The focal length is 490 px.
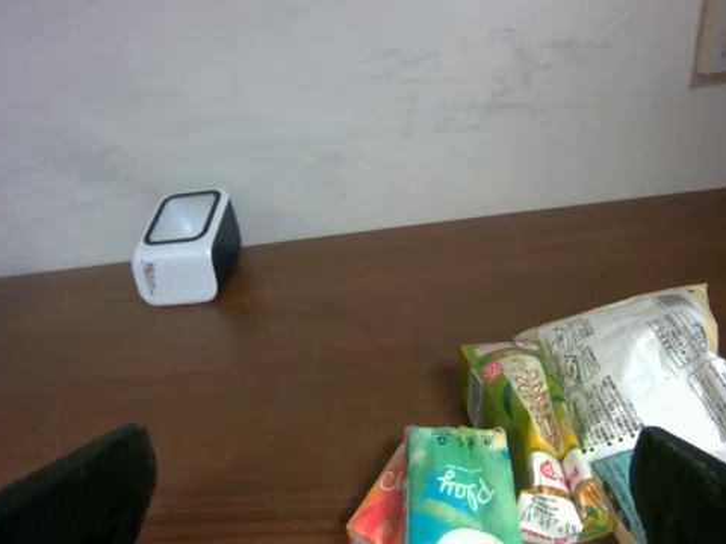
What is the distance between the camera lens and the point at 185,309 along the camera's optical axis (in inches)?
20.95

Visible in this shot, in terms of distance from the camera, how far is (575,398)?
28.5 cm

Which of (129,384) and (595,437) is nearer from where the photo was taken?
(595,437)

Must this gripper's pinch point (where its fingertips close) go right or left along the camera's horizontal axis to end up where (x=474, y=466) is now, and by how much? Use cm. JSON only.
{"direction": "right", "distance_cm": 4.9}

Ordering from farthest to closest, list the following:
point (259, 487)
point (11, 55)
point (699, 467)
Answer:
1. point (11, 55)
2. point (259, 487)
3. point (699, 467)

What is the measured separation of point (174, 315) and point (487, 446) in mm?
389

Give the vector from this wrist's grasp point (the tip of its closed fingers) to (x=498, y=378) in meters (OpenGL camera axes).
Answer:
(0.074, -0.027, -0.186)

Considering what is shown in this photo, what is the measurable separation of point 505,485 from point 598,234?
0.39 m

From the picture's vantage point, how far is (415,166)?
60.2cm

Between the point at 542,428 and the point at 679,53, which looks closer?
the point at 542,428

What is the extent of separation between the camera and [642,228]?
52.4cm

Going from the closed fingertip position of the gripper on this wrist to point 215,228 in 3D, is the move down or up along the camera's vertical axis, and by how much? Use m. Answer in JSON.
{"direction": "up", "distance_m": 0.081}

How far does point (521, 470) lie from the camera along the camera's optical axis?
0.23m

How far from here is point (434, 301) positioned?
0.47 metres

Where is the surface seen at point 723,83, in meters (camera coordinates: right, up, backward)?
(0.409, 0.213, -0.527)

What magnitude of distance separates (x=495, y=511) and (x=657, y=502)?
0.488ft

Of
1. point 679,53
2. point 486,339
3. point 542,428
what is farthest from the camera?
point 679,53

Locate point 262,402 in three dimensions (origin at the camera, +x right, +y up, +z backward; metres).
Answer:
(-0.076, -0.100, -0.379)

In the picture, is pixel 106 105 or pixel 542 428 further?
pixel 106 105

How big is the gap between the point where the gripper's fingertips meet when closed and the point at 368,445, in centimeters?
24.3

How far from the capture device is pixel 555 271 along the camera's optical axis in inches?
18.77

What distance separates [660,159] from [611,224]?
115mm

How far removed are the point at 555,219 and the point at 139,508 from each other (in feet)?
1.86

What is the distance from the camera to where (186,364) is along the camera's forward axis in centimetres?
44.0

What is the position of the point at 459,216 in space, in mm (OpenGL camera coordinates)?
(125, 71, -628)

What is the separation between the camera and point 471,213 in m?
0.62

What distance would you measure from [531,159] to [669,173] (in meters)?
0.17
